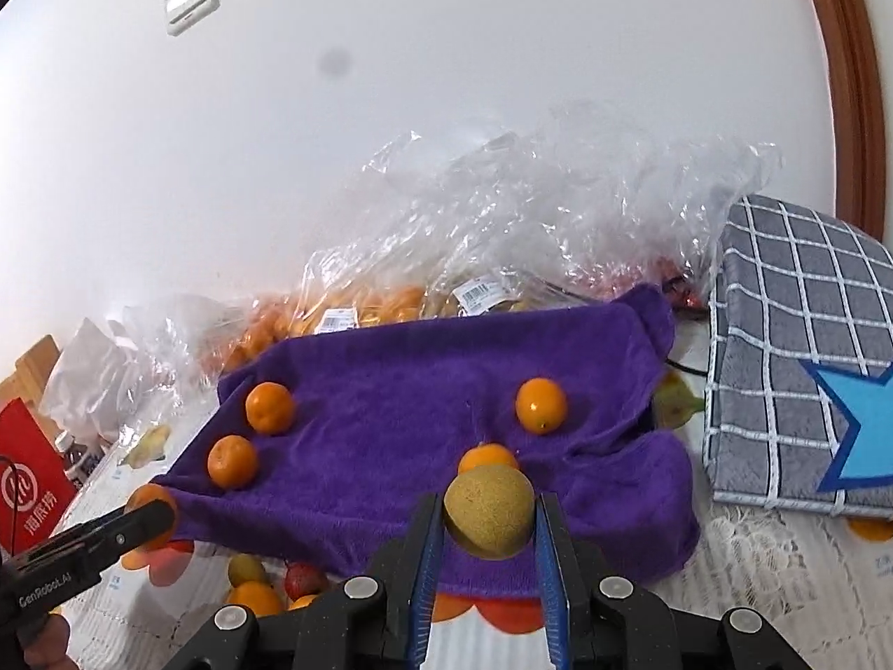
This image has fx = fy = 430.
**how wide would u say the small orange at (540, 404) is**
About 31 millimeters.

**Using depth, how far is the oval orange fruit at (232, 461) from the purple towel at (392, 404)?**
About 131 millimeters.

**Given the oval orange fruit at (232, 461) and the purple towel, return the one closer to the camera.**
The oval orange fruit.

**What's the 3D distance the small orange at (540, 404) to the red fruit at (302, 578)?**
About 166 millimeters.

